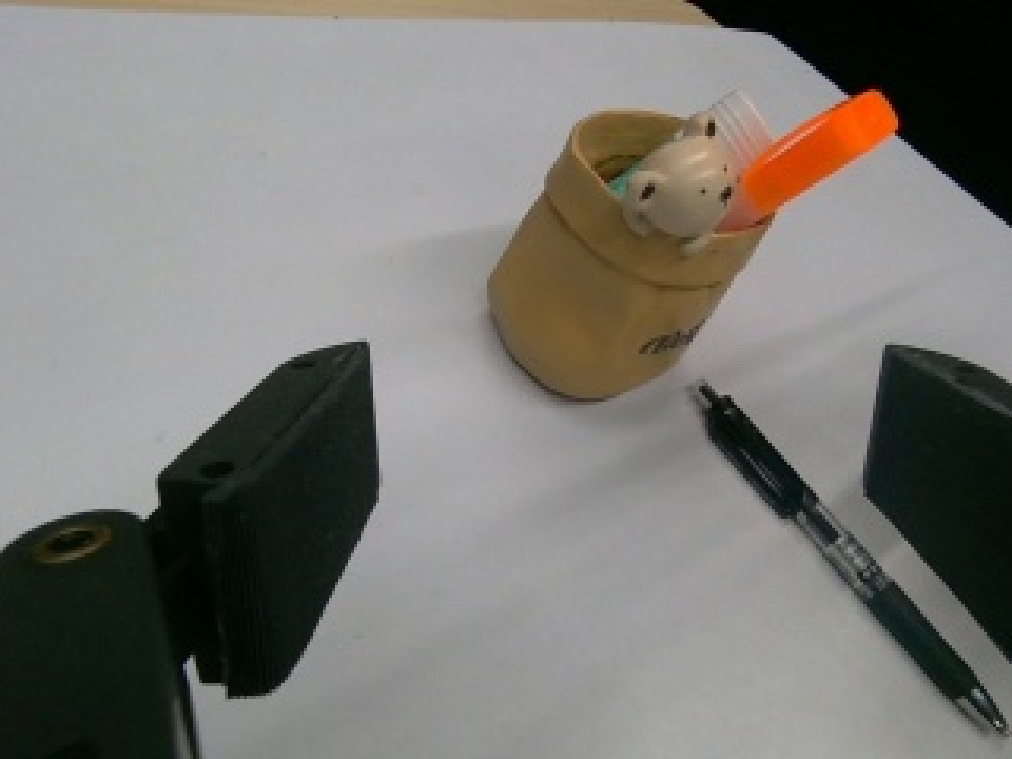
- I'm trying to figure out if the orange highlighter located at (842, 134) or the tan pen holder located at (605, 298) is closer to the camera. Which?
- the orange highlighter
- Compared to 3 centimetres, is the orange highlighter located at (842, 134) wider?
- no
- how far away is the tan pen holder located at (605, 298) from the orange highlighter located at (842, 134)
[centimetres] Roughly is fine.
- 8 centimetres
